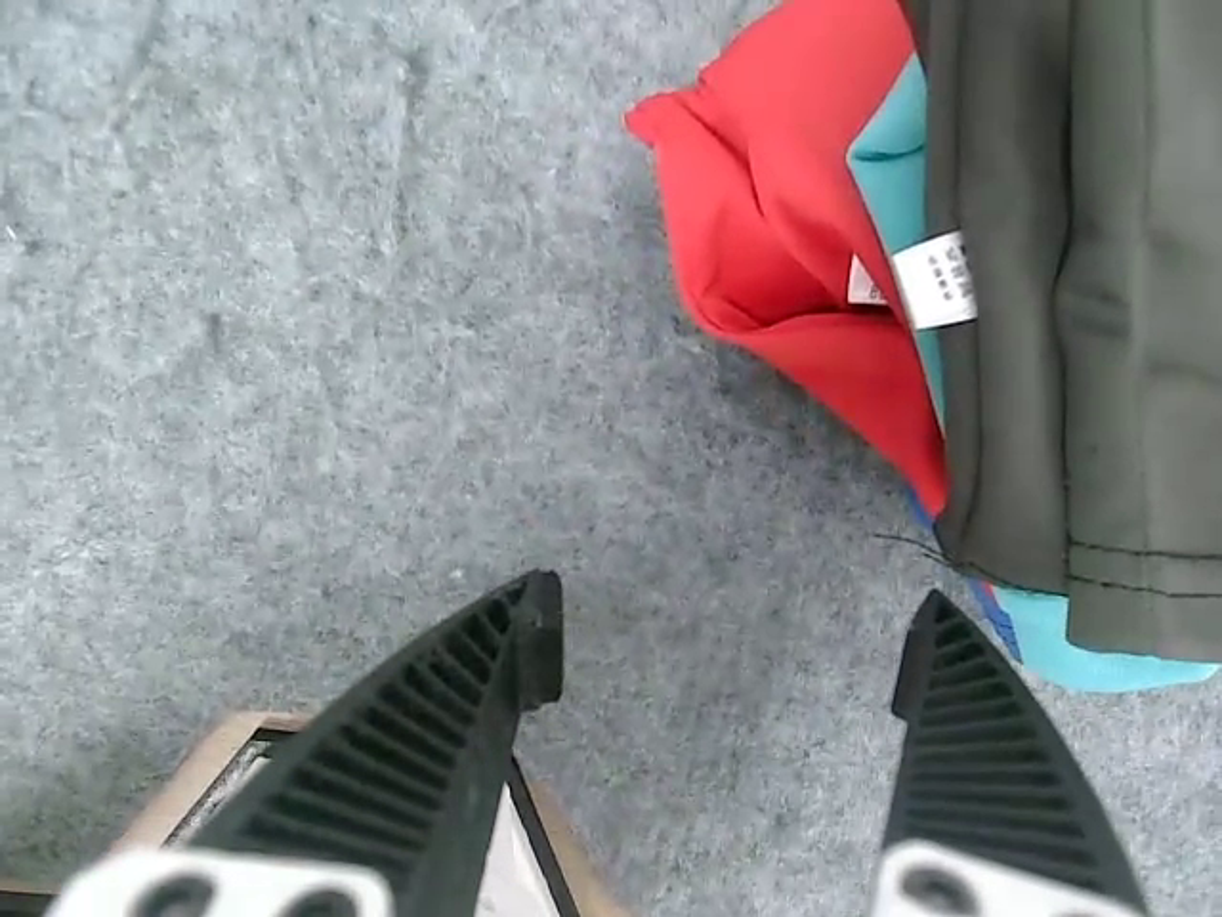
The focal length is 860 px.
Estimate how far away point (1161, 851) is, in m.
0.274
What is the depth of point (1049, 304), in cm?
14.9
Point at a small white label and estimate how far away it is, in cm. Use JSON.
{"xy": [930, 268], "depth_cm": 15.0}
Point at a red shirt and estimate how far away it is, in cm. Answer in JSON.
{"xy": [770, 224], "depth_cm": 18.8}
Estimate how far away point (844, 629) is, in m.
0.246
